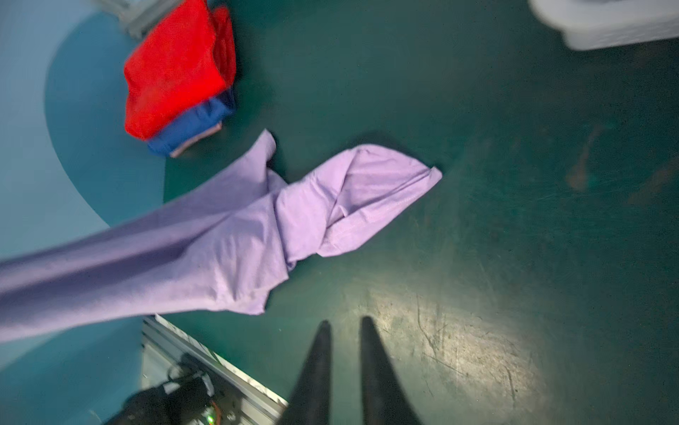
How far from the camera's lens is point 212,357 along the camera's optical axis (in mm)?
482

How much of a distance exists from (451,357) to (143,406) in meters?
0.472

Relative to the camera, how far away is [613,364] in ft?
0.647

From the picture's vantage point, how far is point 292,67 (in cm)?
40.2

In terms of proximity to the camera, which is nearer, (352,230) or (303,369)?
(303,369)

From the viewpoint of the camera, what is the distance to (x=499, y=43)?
250mm

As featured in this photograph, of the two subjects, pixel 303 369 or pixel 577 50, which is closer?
pixel 303 369

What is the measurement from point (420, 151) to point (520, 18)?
0.154 m

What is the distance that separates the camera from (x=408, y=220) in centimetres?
29.0

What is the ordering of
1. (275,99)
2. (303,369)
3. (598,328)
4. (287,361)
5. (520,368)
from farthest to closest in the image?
(275,99) → (287,361) → (520,368) → (598,328) → (303,369)

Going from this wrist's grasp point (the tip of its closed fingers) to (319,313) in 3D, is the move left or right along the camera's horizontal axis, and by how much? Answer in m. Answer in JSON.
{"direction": "left", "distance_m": 0.030}

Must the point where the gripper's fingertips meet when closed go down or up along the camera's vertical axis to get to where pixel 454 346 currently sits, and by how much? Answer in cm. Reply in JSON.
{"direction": "down", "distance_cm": 10.1}

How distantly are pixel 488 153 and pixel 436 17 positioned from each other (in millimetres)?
167

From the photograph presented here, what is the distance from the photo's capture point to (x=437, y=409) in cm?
26.3

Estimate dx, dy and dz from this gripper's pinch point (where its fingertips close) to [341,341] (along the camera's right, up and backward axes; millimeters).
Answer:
(1, -136, -235)

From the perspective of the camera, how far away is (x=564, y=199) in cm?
21.8

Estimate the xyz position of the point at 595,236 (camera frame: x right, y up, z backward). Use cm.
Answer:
(22.1, -3.2, -20.6)

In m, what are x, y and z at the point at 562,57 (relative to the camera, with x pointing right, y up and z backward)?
(0.209, 0.123, -0.223)

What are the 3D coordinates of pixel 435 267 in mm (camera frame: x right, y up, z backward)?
(109, -75, -272)

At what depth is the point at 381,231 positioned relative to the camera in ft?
1.005

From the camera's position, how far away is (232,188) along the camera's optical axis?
39.1 cm

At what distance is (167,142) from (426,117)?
498 millimetres

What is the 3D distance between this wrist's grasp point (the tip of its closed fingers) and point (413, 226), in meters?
0.212

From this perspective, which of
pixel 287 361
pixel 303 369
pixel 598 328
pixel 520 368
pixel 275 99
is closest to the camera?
pixel 303 369

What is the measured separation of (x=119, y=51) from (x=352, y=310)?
2.490 feet

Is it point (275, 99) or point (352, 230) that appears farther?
point (275, 99)

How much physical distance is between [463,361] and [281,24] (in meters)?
0.535
